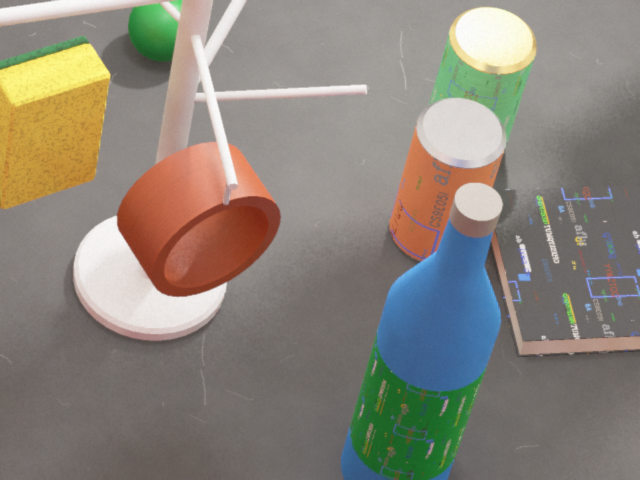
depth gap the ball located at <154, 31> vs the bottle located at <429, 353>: 0.33 m
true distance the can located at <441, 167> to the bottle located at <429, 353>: 0.24 m
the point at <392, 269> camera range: 2.01 m
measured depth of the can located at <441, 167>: 1.93 m
